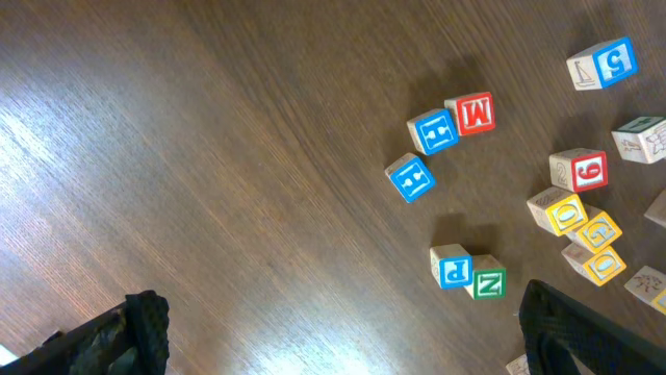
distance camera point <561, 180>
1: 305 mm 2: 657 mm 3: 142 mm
1
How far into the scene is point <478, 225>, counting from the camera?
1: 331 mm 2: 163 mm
1
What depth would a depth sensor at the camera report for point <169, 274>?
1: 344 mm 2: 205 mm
1
